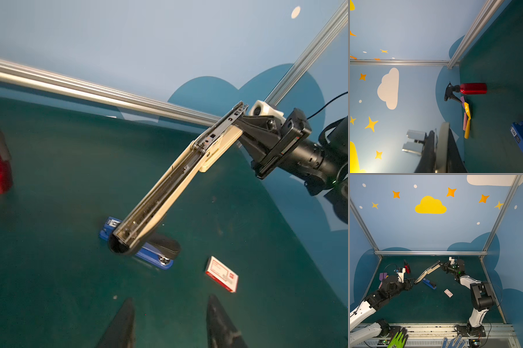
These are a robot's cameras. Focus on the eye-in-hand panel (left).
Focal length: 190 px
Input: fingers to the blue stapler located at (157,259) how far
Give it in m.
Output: approx. 0.284 m
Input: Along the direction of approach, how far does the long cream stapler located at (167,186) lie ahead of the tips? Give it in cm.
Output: approx. 13.5 cm
